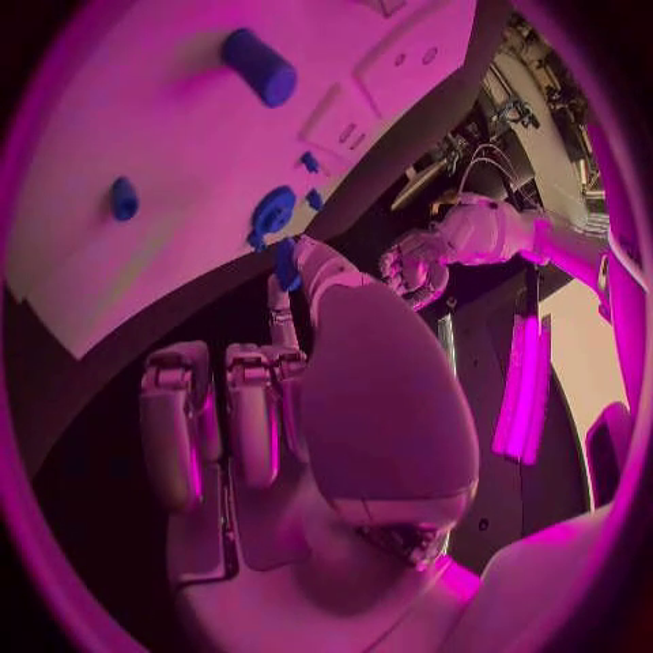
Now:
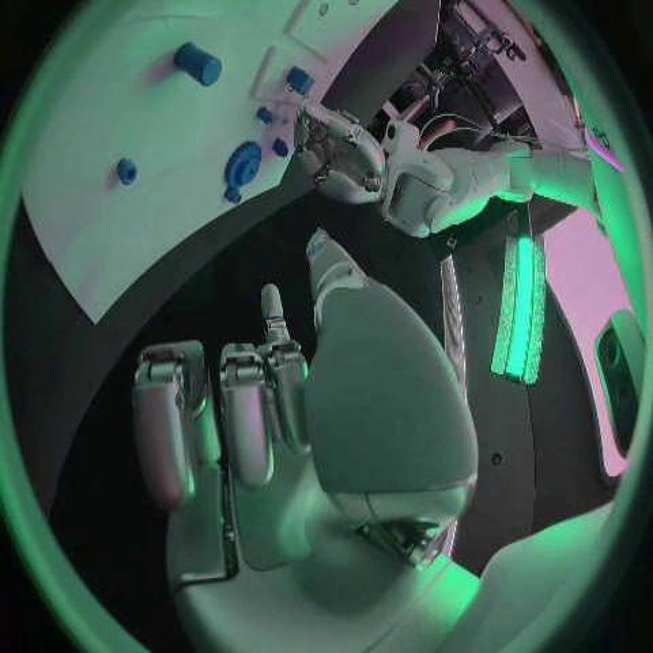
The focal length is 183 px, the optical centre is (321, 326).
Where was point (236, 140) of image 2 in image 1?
[272, 182]
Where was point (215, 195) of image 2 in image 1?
[237, 236]
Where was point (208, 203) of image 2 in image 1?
[228, 245]
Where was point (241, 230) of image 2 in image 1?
[255, 272]
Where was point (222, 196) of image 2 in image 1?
[244, 239]
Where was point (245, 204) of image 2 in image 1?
[266, 250]
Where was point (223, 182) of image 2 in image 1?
[248, 225]
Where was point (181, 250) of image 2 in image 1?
[188, 288]
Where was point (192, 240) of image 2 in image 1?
[202, 278]
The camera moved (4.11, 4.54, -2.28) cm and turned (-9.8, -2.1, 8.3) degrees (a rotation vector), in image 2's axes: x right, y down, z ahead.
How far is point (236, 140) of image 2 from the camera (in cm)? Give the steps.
Same point in image 1: (272, 182)
Lens distortion: too large to triangulate
Estimated depth ≈ 16.6 cm
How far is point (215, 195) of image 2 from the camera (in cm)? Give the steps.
Same point in image 1: (237, 236)
Lens distortion: too large to triangulate
Estimated depth ≈ 20.8 cm
